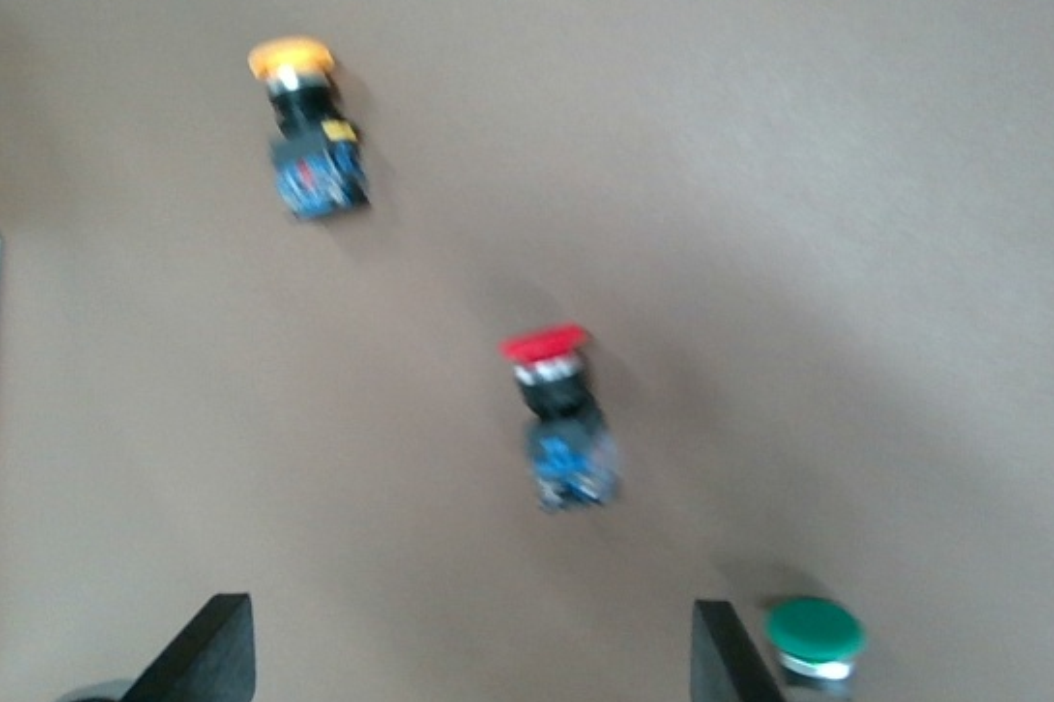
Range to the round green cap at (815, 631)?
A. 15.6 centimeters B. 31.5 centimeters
B
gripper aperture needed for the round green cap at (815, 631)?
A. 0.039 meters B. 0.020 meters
A
